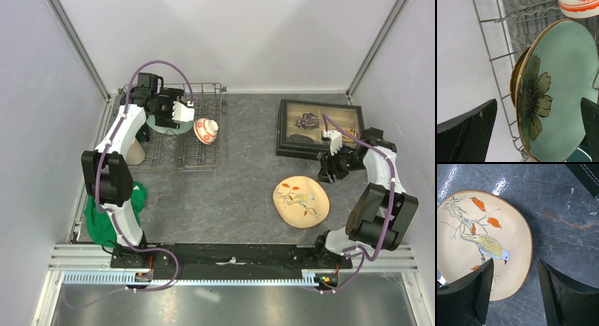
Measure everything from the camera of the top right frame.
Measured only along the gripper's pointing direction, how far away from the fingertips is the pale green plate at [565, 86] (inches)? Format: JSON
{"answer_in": 2.2}
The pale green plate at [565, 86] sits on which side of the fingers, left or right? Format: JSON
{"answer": "right"}
